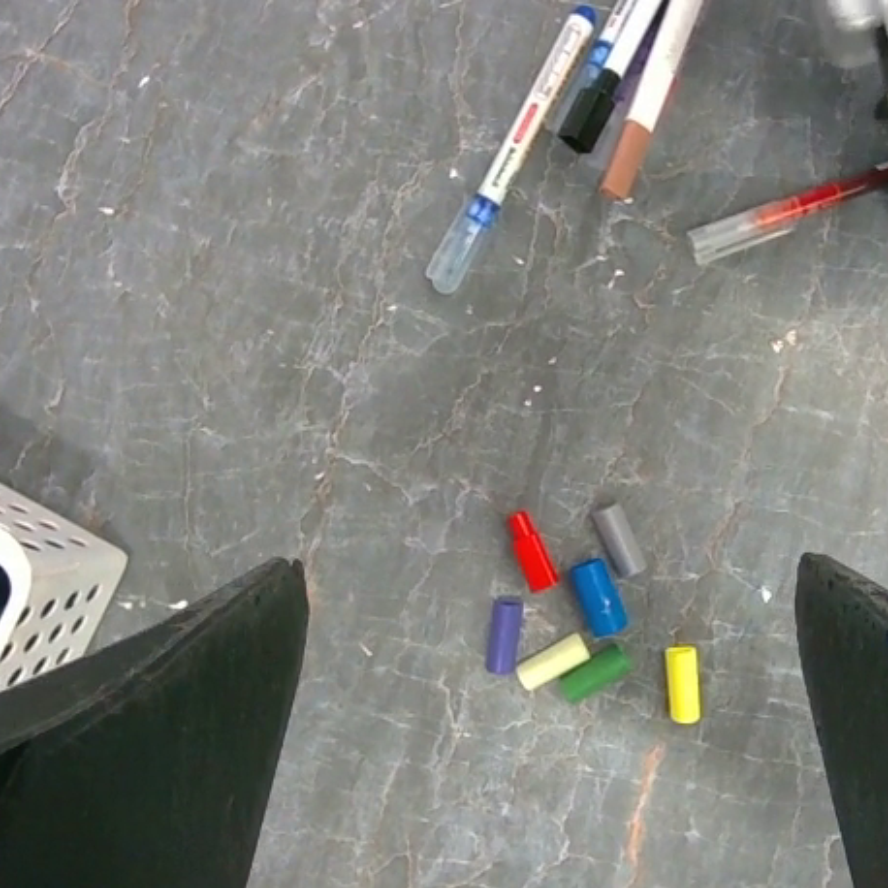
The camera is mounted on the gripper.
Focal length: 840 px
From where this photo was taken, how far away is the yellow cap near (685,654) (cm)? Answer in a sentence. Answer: The distance between the lens and the yellow cap near (685,654) is 35.3 centimetres.
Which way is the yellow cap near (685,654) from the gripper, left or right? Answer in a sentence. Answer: Relative to my fingers, the yellow cap near (685,654) is on my right.
